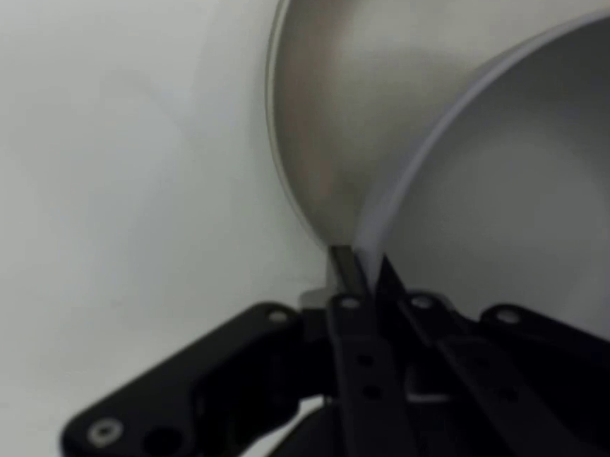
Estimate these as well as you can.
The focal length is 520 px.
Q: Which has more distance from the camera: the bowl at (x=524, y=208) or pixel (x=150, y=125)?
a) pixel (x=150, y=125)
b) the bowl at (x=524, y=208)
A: a
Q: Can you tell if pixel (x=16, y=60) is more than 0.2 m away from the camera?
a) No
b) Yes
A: b
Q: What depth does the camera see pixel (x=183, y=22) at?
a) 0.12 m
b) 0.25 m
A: b
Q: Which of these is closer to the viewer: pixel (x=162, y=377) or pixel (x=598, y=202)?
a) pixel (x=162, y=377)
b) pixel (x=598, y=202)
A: a
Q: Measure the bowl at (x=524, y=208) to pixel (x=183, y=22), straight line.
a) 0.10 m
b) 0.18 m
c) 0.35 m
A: b
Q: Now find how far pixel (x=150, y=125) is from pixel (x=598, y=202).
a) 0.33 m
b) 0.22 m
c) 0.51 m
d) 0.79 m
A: b
